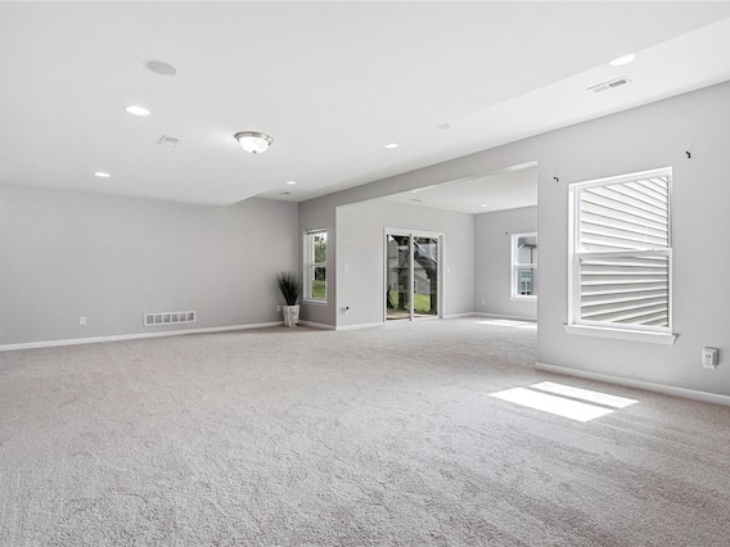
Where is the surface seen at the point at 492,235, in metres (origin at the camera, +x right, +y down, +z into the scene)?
(3.00, -0.89, 10.07)

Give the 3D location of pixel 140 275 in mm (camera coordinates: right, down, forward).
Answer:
(-3581, 31, 7119)

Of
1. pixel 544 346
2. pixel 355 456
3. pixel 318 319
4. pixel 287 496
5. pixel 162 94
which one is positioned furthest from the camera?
pixel 318 319

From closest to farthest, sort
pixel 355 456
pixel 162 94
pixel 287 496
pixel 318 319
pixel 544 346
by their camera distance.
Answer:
pixel 287 496, pixel 355 456, pixel 162 94, pixel 544 346, pixel 318 319

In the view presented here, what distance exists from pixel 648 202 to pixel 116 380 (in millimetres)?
5311

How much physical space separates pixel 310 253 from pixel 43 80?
6.20m

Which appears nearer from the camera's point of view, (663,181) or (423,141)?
(663,181)

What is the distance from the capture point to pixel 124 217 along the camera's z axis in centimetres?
695

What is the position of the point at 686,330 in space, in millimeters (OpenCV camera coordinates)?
(2665, 473, 3502)

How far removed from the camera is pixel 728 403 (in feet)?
10.7

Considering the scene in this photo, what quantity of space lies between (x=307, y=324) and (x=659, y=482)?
6.91 m

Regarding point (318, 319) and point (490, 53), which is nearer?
point (490, 53)

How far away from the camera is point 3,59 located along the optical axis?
252 cm

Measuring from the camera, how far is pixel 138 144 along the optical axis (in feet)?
13.6

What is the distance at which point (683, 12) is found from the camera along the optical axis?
1.89m

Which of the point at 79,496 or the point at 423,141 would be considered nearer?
the point at 79,496

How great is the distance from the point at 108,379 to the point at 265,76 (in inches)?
134

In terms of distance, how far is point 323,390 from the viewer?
387 cm

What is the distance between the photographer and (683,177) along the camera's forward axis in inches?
138

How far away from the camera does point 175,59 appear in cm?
245

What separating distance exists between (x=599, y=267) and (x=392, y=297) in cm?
517

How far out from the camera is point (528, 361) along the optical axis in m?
5.00

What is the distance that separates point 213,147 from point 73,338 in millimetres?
4303
